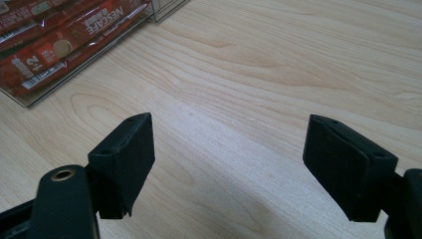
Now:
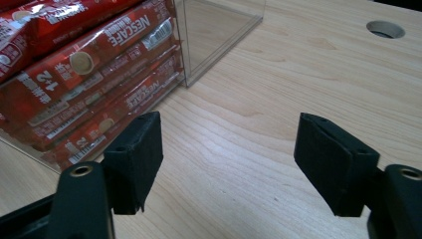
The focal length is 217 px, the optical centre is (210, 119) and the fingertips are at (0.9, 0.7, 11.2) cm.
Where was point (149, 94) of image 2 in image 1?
[113, 22]
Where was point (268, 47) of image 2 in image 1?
out of view
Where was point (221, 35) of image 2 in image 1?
out of view
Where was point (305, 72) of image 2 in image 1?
[280, 8]
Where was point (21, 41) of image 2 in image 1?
out of view
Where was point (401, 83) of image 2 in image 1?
[378, 16]
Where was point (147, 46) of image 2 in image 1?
out of view
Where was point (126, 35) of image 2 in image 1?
out of view
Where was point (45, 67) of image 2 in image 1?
out of view
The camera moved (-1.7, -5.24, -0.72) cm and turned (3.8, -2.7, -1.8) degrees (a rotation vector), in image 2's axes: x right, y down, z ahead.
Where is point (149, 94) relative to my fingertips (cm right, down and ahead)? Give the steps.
Same point in image 1: (113, 22)
Lens distortion: small
With the camera's turn undone = (113, 22) rotated by (-3.8, 2.7, 1.8) degrees = (130, 38)
Shift in y = 38 - 94 = -56 px
Pixels from centre = 38 - 119 = -81 px
Depth = (focal length * move down - pixels from centre * move ahead) / shift = (217 * (-5.24) - (-81) * (-0.72)) / (-56) = (-1137.08 - 58.32) / (-56) = -1195.4 / (-56) = 21.3 cm
Right of the camera = (x - centre x) * depth / focal length = (149 - 210) * 21.3 / 217 = -6.0 cm
Down from the camera = (y - centre y) * depth / focal length = (94 - 119) * 21.3 / 217 = -2.5 cm
Offset = (right, down, depth) - fingertips = (-6.0, -2.5, 21.3) - (0.9, 0.7, 11.2) = (-6.9, -3.2, 10.1) cm
Would closing now pinch that exact spot? no
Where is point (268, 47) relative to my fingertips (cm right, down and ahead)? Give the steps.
Same point in image 1: out of view, so can't triangulate
Estimated depth ~ 29.4 cm
Right of the camera = (x - centre x) * depth / focal length = (268 - 210) * 29.4 / 217 = 7.9 cm
Down from the camera = (y - centre y) * depth / focal length = (47 - 119) * 29.4 / 217 = -9.8 cm
Offset = (right, down, depth) - fingertips = (7.9, -9.8, 29.4) - (0.9, 0.7, 11.2) = (7.0, -10.5, 18.2) cm
Would closing now pinch that exact spot? no
